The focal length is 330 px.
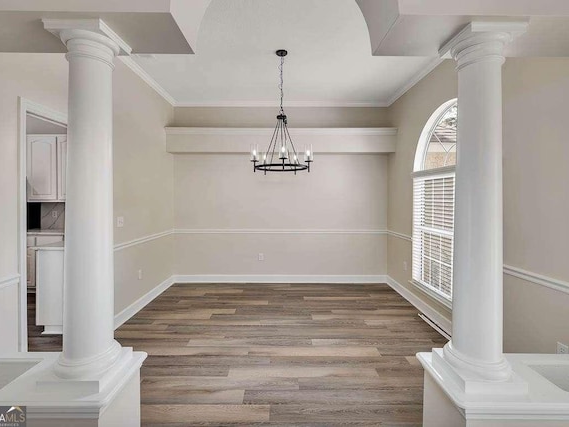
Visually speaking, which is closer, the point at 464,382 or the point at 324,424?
the point at 464,382

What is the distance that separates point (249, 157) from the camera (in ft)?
17.5

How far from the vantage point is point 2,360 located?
5.43 feet

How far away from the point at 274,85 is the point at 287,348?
333cm

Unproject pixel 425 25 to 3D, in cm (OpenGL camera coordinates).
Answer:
(62, 83, -148)

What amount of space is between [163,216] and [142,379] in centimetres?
277

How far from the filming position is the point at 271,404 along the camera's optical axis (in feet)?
7.39

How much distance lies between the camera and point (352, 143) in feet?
16.7

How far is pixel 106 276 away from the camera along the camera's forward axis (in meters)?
1.59

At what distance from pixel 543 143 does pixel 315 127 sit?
3.39 meters

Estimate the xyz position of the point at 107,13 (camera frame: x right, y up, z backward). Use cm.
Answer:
(-74, 84, -139)

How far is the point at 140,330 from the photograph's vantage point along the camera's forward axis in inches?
138

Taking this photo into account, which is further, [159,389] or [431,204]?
[431,204]

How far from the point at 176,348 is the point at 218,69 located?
311 centimetres

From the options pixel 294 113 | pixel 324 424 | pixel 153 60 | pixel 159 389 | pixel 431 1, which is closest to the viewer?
pixel 431 1

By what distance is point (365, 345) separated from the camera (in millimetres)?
3142

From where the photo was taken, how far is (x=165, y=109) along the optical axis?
494 cm

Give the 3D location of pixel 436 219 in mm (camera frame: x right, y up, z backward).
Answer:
(1750, -69, -3850)

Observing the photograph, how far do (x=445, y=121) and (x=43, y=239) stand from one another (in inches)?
209

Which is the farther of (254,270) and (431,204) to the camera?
(254,270)

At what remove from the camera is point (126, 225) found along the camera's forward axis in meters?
3.71

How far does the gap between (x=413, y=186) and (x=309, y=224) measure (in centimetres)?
175

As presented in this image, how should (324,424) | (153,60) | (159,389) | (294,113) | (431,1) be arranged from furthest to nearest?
1. (294,113)
2. (153,60)
3. (159,389)
4. (324,424)
5. (431,1)
